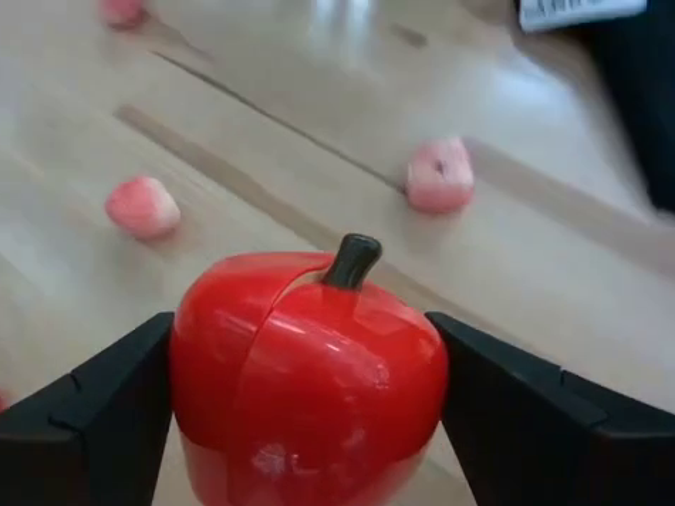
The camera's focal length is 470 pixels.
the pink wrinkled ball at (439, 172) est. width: 2.6 cm
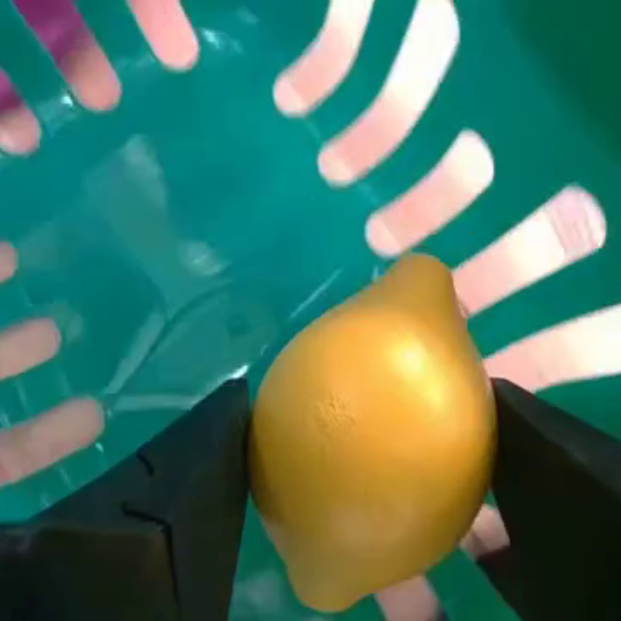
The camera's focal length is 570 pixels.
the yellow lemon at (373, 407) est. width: 4.3 cm
